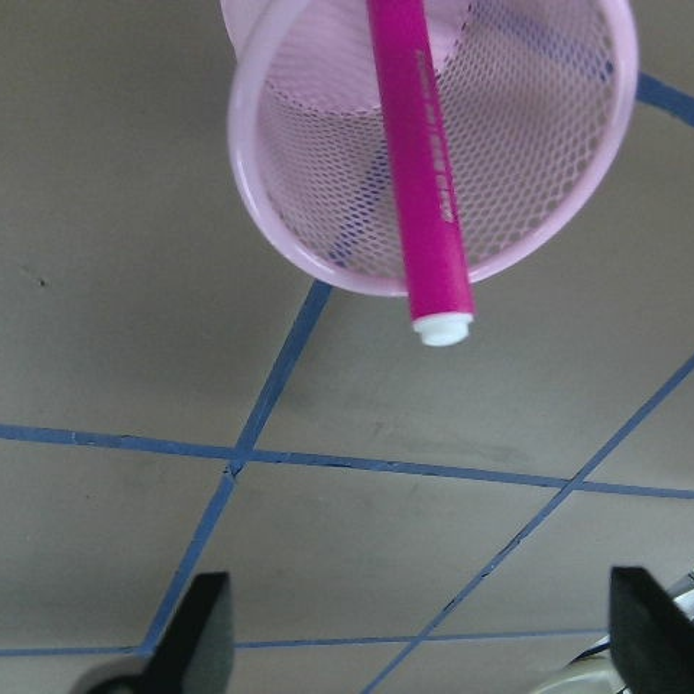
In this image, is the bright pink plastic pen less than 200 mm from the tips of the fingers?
yes
